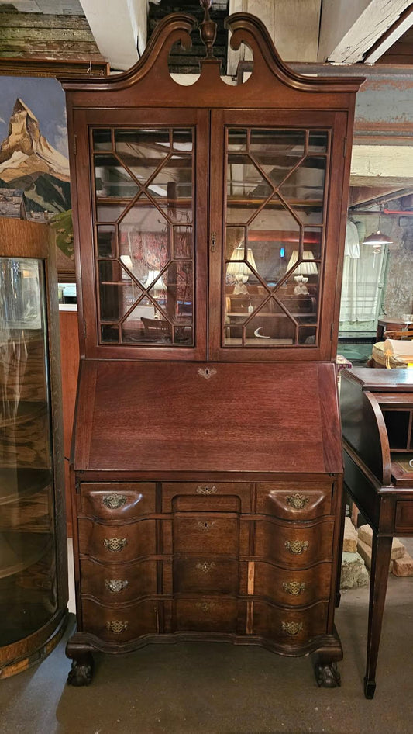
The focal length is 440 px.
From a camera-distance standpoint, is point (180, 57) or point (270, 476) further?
point (180, 57)

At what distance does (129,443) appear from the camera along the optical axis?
65.2 inches

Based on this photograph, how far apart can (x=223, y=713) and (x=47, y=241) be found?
6.34 ft

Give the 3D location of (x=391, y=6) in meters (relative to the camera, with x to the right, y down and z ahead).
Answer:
(0.63, -1.22, 1.49)

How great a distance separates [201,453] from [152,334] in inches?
19.6

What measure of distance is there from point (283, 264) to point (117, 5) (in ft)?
3.70

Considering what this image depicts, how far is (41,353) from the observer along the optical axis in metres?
1.85

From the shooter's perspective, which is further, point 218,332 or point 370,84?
point 370,84

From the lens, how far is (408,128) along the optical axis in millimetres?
2166

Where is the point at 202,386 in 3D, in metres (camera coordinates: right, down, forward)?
(-0.02, 0.07, 1.70)

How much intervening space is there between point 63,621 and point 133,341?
137 cm

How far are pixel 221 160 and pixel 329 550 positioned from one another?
1.49m

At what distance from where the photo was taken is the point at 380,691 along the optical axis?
1.72m

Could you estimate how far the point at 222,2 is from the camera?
7.09 feet

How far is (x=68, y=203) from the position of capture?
2.45 metres

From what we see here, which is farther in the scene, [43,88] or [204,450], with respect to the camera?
[43,88]

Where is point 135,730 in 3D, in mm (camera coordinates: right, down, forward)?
(-249, 1284, 1556)

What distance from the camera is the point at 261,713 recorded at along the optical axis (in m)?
1.62

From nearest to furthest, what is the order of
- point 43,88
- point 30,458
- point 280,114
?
point 280,114, point 30,458, point 43,88

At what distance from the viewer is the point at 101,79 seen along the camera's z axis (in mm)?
1493

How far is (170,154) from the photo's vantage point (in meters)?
1.58

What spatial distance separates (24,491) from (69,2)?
88.8 inches

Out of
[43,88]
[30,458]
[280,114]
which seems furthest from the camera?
[43,88]
